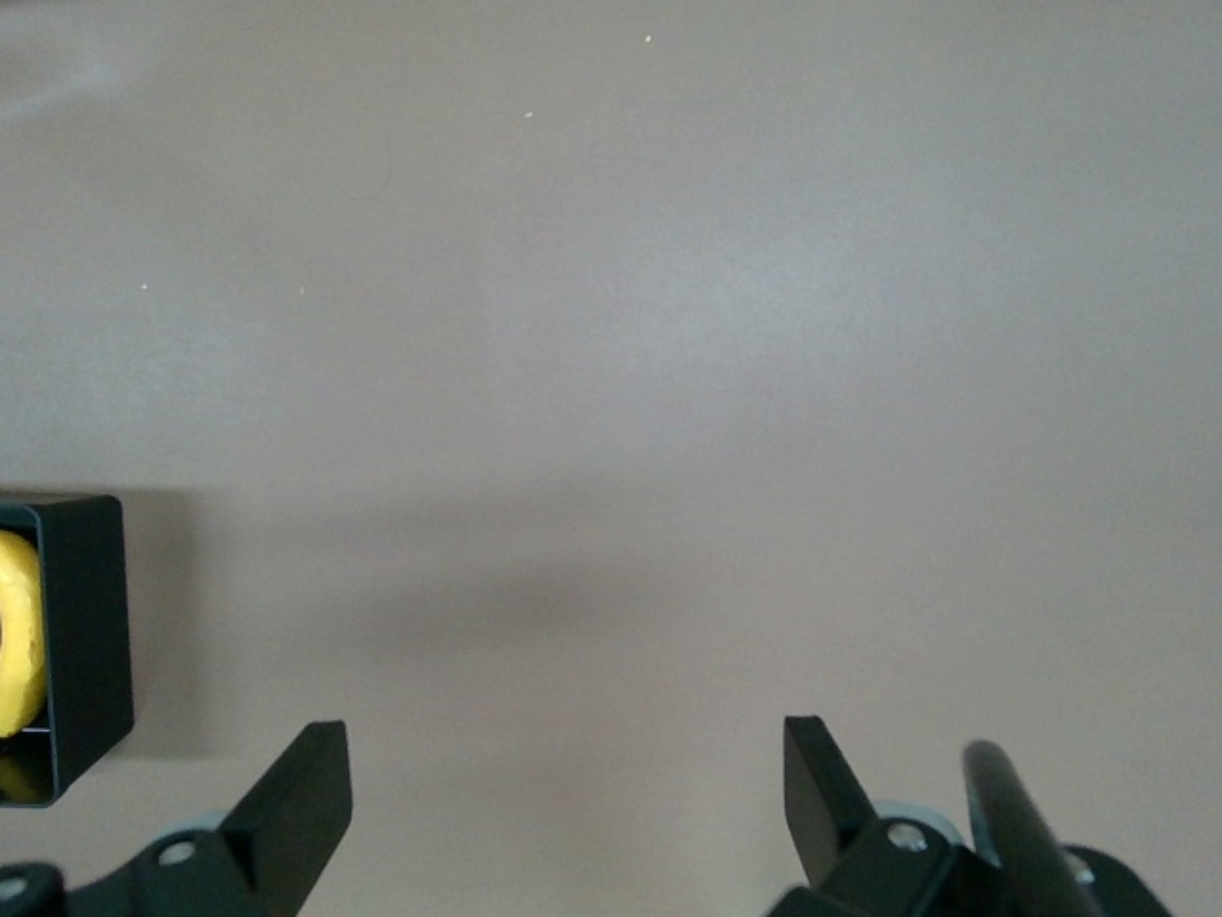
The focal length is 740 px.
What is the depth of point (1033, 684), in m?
0.64
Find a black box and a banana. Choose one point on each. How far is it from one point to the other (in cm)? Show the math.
Black box: at (73, 533), depth: about 58.7 cm
Banana: at (23, 654), depth: about 56.3 cm
Difference across the image: about 9.3 cm
Depth difference = 58.7 - 56.3 = 2.4 cm
Straight-line distance = sqrt(difference across the image^2 + depth difference^2) = sqrt(9.3^2 + 2.4^2) = 9.6 cm
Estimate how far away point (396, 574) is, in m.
0.65
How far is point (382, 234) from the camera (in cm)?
61.9
